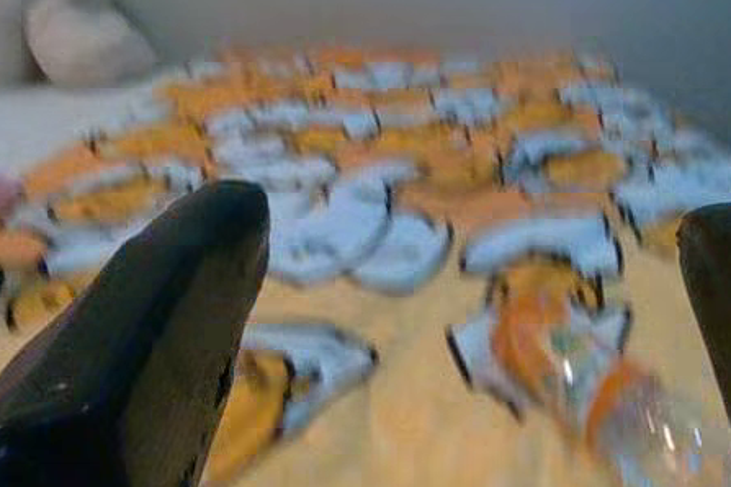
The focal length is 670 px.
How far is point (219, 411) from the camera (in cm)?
8.6
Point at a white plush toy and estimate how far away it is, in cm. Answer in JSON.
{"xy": [33, 12], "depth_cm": 122.9}
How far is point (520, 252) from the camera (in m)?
0.561
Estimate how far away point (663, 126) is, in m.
0.877
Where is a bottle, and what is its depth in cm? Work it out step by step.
Location: (672, 460)
Endpoints: (606, 463), (673, 396)
Span in pixels = sqrt((673 - 606)^2 + (463 - 396)^2) = 95 px
True span ≈ 5.1 cm
Depth = focal length * true span / span in pixels = 670 * 5.1 / 95 = 36.0 cm
